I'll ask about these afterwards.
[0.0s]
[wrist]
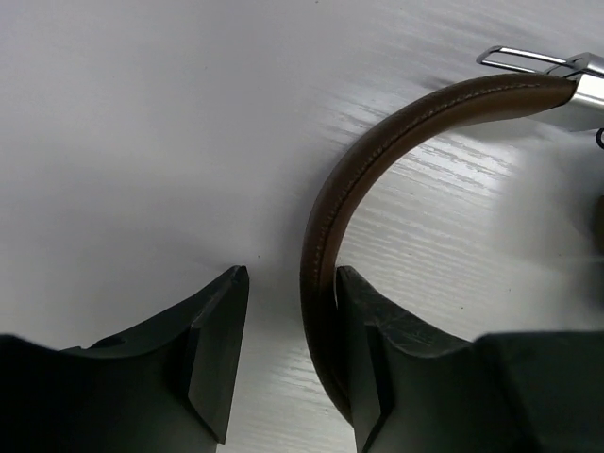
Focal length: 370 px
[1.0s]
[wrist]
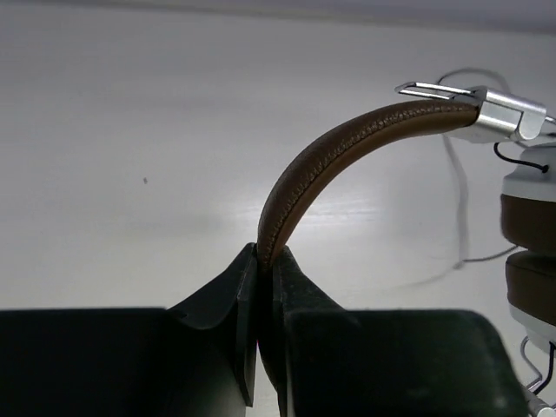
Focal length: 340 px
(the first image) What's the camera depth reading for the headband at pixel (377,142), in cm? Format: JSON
{"estimate_cm": 12.4}

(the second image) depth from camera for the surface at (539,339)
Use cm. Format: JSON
{"estimate_cm": 16.1}

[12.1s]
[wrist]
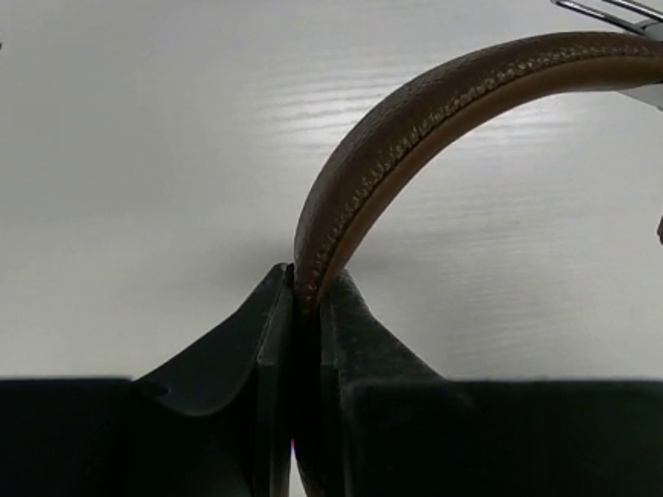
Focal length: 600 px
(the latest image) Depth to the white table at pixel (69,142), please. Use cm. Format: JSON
{"estimate_cm": 29.4}

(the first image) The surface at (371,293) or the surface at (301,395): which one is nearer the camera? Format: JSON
{"estimate": "surface at (371,293)"}

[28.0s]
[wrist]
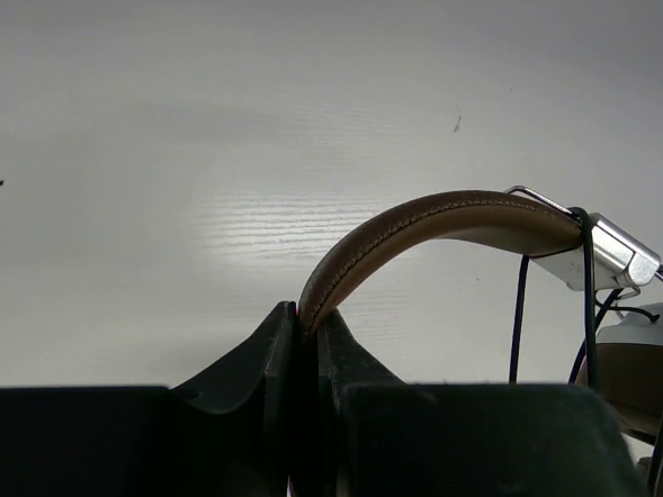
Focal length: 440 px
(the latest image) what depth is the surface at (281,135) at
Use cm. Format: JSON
{"estimate_cm": 36.4}

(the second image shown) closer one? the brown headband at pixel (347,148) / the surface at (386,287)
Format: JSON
{"estimate": "brown headband at pixel (347,148)"}

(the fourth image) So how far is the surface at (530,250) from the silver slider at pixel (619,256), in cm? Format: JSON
{"estimate_cm": 2.9}

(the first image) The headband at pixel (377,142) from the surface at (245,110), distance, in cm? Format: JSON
{"estimate_cm": 5.3}

